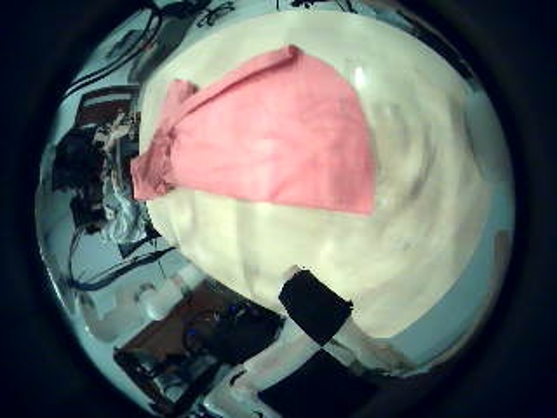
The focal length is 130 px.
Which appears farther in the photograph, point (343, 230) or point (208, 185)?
point (208, 185)

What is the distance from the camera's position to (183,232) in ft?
1.308

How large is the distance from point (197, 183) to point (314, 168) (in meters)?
0.217

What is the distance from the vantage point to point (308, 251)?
222 mm

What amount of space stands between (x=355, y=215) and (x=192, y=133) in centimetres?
32.3

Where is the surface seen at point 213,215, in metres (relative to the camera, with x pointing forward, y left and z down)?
(0.295, 0.146, 0.023)

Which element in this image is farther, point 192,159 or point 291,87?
point 192,159

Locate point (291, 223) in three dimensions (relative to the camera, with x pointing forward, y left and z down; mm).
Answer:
(218, -29, 31)

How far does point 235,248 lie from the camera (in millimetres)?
300

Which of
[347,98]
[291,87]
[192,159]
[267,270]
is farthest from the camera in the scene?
[267,270]

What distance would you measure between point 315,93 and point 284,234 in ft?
0.741

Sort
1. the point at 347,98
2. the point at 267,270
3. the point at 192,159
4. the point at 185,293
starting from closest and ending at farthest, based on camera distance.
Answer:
the point at 347,98, the point at 192,159, the point at 267,270, the point at 185,293

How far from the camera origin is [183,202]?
338 millimetres

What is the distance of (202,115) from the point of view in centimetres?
19.6

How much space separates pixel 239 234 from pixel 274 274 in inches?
4.76

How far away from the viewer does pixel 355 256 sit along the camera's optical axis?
0.618ft

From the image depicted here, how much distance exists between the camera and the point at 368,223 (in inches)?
6.54

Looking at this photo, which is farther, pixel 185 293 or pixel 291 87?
pixel 185 293

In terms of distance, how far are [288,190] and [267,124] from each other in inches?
4.17

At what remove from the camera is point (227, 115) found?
0.188m

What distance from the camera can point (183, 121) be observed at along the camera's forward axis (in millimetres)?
209

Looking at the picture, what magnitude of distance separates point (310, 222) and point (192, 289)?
0.530 metres

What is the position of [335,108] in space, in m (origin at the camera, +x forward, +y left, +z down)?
(0.132, -0.076, -0.122)
